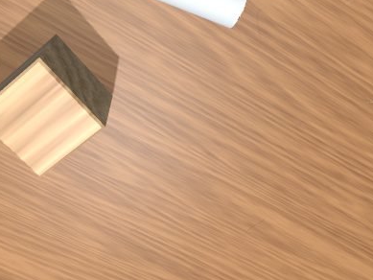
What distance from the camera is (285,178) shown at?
0.232 metres

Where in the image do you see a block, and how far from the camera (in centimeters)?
(47, 108), 17.7 centimeters

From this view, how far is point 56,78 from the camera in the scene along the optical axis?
173 millimetres

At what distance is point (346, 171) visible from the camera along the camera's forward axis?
0.761ft

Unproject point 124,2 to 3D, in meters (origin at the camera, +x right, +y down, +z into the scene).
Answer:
(-0.024, -0.052, 0.195)

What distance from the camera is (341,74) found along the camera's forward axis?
21.2cm

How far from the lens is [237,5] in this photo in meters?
0.180

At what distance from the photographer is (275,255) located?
0.251 meters

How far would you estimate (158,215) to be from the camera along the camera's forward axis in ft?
0.781

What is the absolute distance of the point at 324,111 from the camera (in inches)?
8.62

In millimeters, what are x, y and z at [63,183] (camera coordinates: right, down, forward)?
(-56, 20, 228)
